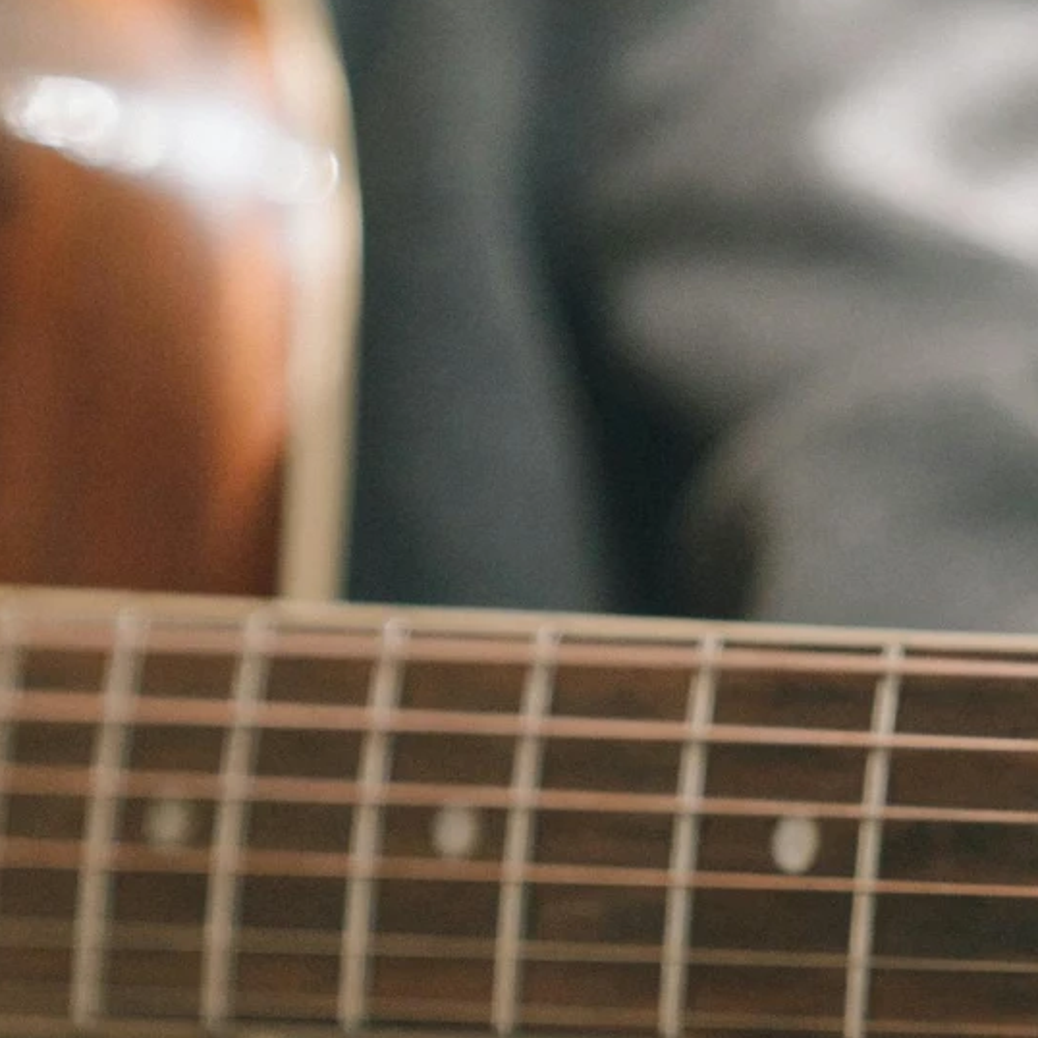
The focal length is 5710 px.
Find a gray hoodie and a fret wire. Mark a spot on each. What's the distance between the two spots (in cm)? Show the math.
Gray hoodie: at (857, 342), depth ≈ 77.5 cm
Fret wire: at (369, 828), depth ≈ 68.0 cm
Difference in the image plane ≈ 8.5 cm
Depth difference = 77.5 − 68.0 = 9.5 cm
Straight-line distance = √(difference in the image plane² + depth difference²) = √(8.5² + 9.5²) = 12.7 cm
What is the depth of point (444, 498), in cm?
83.0
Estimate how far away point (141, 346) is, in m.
0.782
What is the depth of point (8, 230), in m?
0.787
